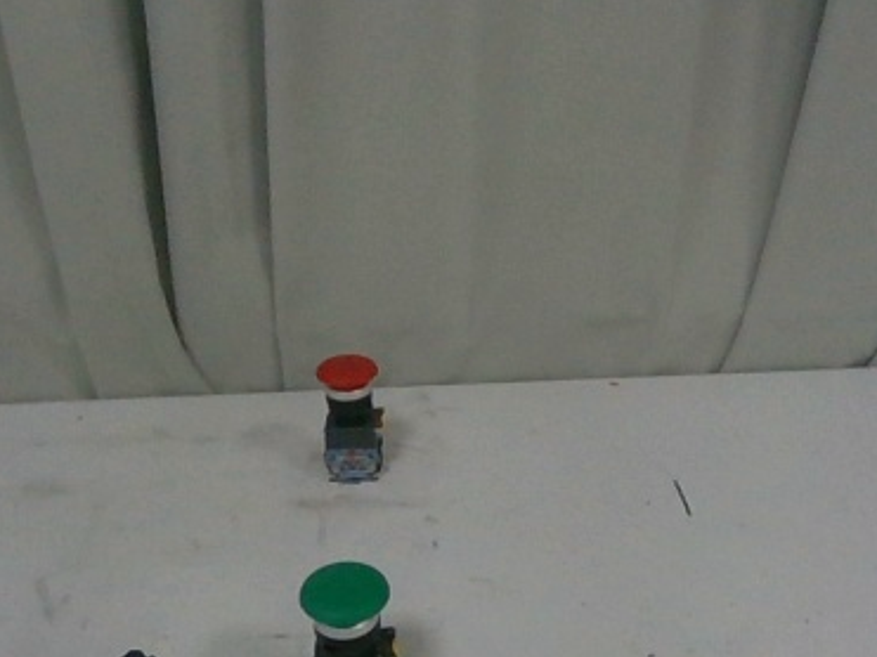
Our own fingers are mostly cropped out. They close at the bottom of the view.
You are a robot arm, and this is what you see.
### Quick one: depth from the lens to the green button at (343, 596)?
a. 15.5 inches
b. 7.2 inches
a. 15.5 inches

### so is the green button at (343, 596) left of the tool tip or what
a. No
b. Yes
b. Yes

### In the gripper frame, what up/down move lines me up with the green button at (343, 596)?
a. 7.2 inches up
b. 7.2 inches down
b. 7.2 inches down

